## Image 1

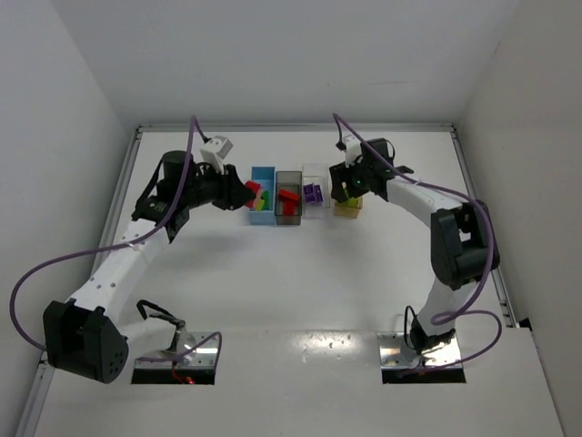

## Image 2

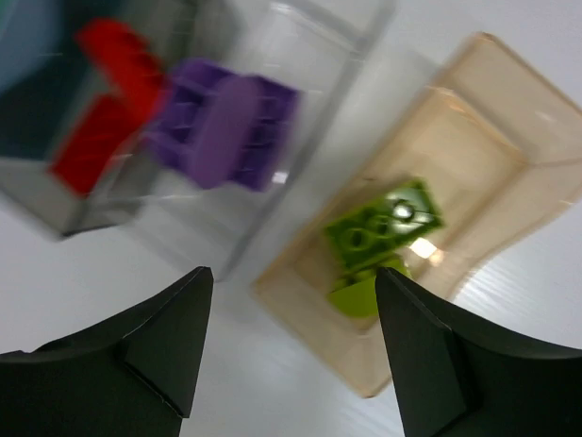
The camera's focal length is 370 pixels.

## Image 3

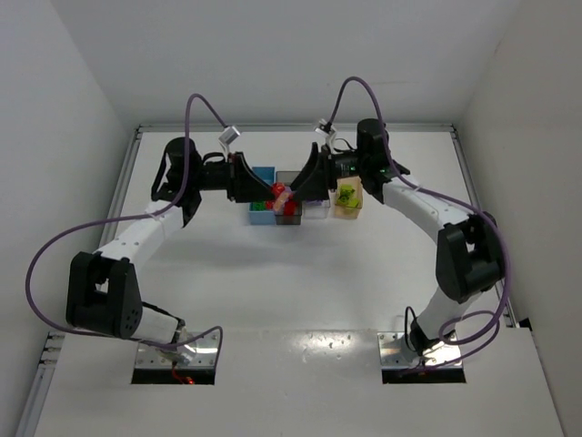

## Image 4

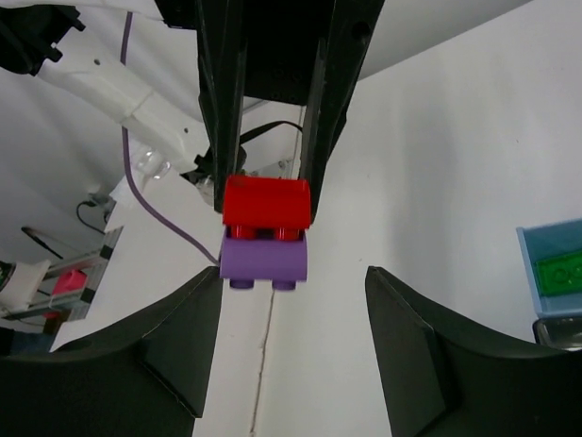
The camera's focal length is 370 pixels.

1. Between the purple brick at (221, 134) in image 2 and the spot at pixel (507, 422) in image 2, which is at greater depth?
purple brick at (221, 134) in image 2
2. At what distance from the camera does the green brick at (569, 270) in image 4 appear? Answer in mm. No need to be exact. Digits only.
312
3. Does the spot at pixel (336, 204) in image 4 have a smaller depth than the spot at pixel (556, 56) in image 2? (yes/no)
No
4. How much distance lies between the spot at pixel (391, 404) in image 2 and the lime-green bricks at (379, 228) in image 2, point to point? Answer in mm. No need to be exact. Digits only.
121
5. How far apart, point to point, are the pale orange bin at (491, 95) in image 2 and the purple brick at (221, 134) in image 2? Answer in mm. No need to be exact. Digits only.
146
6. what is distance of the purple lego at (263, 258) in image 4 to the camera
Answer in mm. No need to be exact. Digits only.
131
